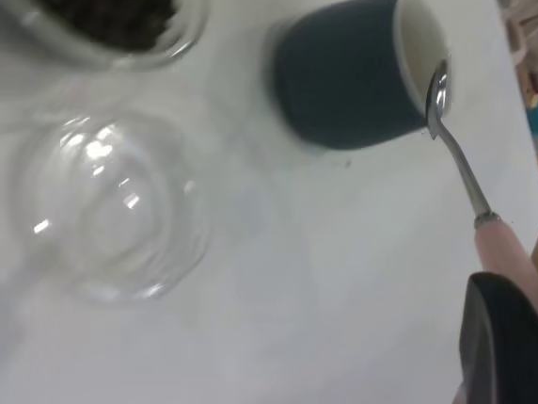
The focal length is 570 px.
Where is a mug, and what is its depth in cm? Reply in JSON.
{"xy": [356, 62], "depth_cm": 32.5}
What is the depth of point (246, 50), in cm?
35.4
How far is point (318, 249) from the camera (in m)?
0.39
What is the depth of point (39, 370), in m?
0.23
